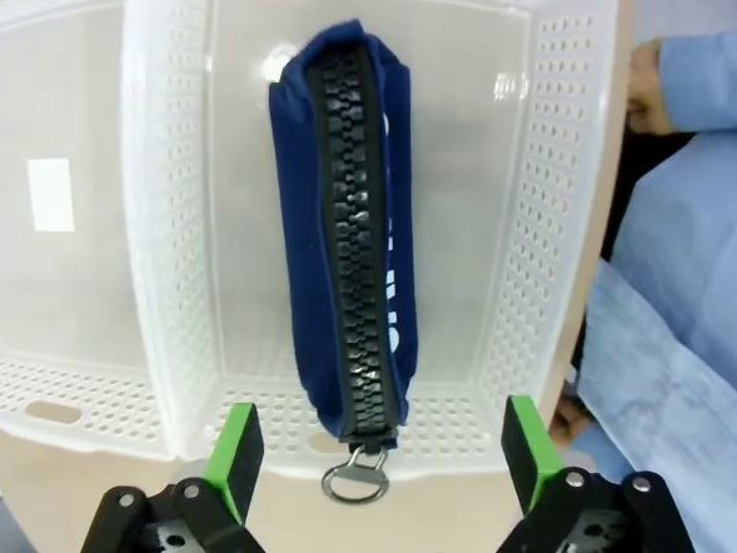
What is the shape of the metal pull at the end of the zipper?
The metal pull has an oval ring shape.

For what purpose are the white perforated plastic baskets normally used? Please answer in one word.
Storage

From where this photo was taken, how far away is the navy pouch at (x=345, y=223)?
About 0.174 m from the camera.

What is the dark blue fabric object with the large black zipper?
A zippered pouch

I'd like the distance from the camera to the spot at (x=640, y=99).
Estimated at 0.330 m.

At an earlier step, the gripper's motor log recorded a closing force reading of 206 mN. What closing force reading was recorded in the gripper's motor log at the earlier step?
206 mN

